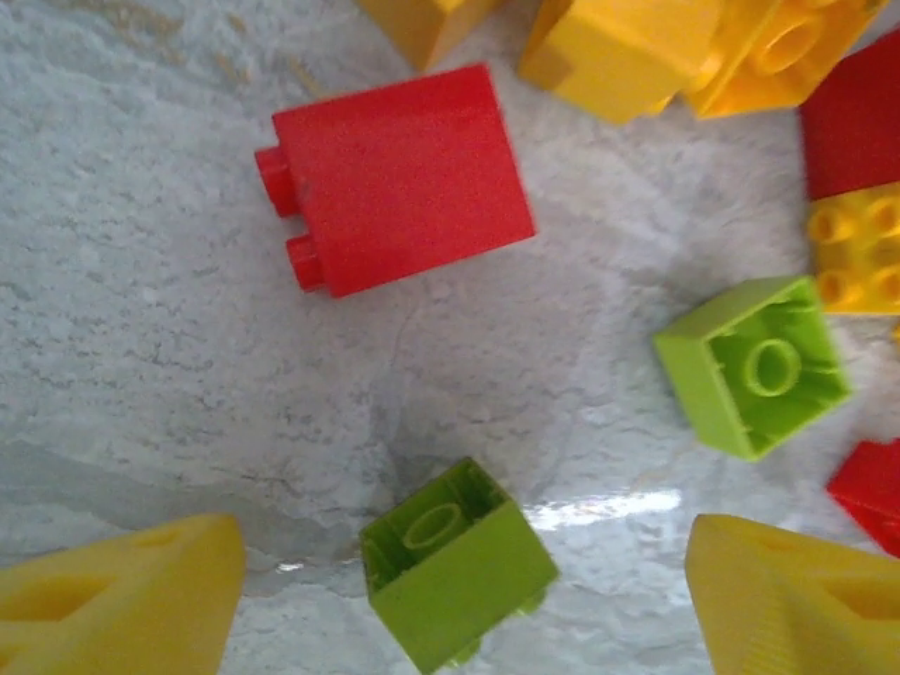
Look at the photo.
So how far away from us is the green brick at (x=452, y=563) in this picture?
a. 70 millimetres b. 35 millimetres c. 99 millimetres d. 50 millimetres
c
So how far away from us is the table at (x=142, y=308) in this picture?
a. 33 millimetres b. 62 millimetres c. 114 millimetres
c
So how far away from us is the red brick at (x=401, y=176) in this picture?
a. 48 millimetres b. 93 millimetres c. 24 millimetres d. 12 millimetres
b
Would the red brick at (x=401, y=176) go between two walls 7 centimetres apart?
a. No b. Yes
b
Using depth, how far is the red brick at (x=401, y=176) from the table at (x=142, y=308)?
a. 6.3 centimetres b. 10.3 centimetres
a
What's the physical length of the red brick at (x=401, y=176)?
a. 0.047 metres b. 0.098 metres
a
